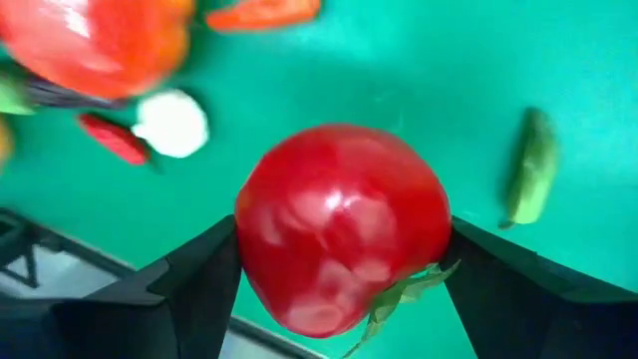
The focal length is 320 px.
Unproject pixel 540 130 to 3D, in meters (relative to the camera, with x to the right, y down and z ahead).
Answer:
(0.101, -0.022, 0.147)

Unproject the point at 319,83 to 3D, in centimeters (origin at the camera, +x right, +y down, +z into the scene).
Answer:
(0.1, -5.0, 17.0)

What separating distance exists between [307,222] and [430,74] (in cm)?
11.1

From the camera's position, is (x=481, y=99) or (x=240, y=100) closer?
(x=481, y=99)

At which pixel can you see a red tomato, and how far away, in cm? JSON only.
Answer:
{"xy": [344, 229], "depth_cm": 7.9}

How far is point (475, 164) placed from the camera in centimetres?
16.9

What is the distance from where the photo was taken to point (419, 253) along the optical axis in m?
0.09

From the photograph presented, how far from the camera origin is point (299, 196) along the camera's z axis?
8.3 cm

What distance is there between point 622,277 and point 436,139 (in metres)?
0.13

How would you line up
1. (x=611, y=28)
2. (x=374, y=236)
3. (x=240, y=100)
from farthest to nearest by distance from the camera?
(x=240, y=100) > (x=611, y=28) > (x=374, y=236)

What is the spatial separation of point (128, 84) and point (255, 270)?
0.10m

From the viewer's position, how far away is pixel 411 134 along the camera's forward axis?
0.17 meters

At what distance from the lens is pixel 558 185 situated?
0.17 metres

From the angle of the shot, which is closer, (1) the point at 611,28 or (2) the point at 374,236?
(2) the point at 374,236

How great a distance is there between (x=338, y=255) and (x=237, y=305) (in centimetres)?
21.0

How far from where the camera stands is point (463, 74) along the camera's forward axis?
152mm

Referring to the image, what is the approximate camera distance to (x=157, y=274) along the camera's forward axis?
0.218ft

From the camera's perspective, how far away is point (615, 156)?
0.503 feet
